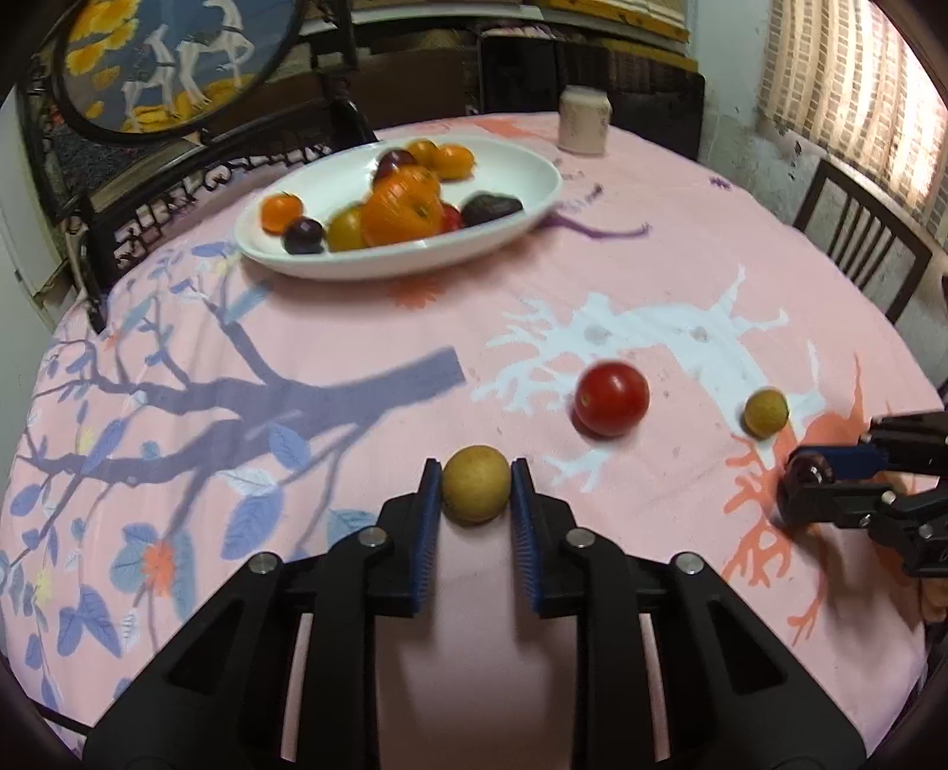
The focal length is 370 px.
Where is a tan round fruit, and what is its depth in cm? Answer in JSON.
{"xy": [475, 482], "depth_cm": 11.2}
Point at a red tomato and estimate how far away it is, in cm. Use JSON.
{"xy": [610, 404], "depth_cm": 13.0}
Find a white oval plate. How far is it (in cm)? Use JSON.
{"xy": [337, 180], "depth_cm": 30.6}
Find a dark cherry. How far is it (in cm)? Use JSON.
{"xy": [304, 233], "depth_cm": 20.7}
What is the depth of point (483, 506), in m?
0.112
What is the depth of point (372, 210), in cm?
16.7
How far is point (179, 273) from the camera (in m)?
0.238
